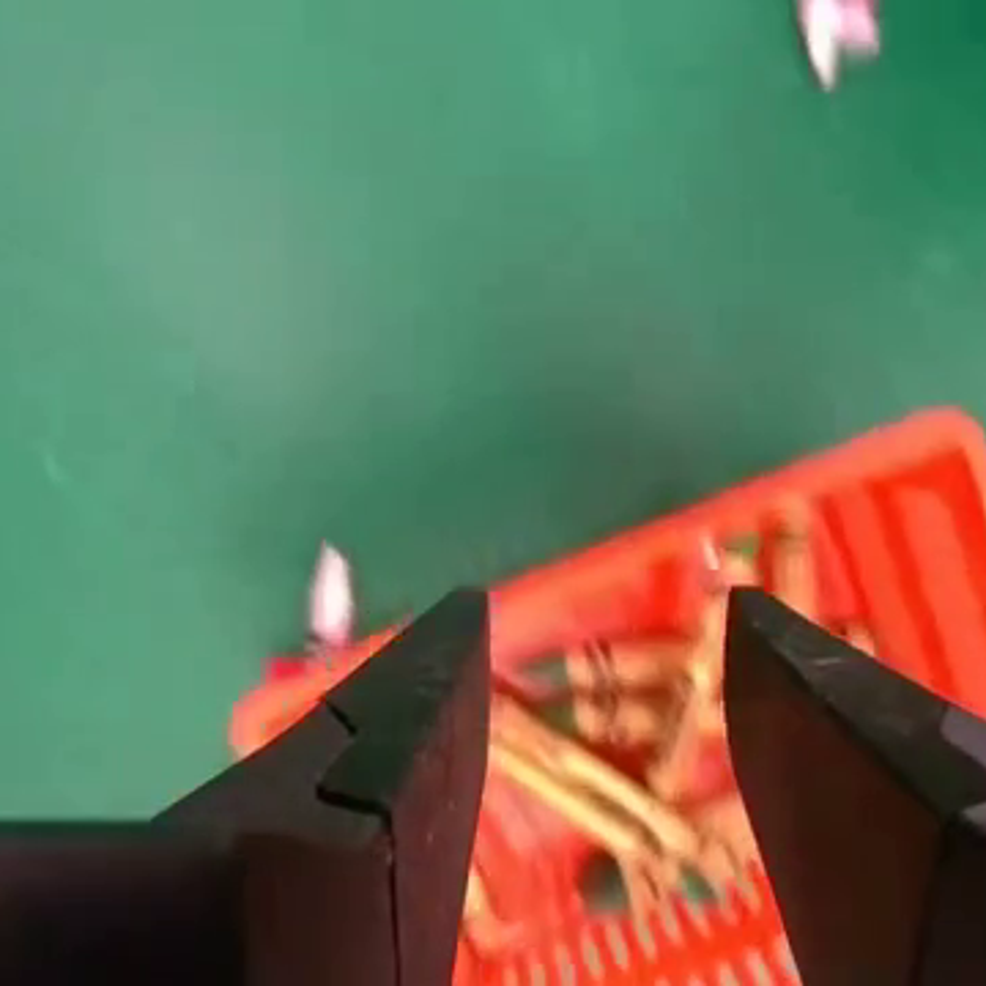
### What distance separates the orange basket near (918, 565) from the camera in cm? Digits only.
19.8

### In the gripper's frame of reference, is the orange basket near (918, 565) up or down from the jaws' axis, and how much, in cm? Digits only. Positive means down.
3.0

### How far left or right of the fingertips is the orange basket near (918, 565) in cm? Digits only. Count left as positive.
-7.5

